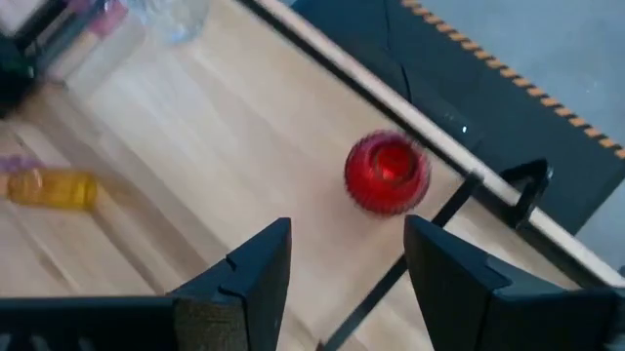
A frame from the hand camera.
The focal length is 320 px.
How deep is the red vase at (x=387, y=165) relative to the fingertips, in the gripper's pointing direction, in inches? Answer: 3.1
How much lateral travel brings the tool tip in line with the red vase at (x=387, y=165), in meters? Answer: right: 0.028
